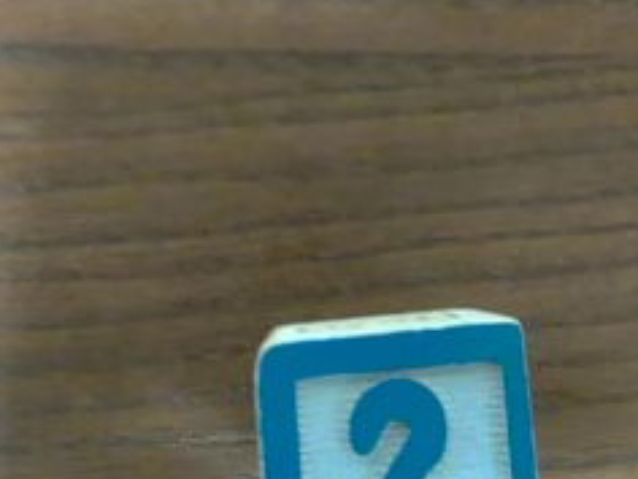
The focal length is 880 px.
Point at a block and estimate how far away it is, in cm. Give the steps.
Position in the image: (396, 434)
Edge pixels: (264, 475), (536, 453)
Span in pixels = √((536 - 264)² + (475 - 453)²) = 273 px
True span ≈ 2.9 cm
Distance from the camera = focal length · true span / span in pixels = 880 · 2.9 / 273 = 9.3 cm
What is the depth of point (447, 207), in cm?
13.0
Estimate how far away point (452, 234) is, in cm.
12.9
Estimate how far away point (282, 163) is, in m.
0.13
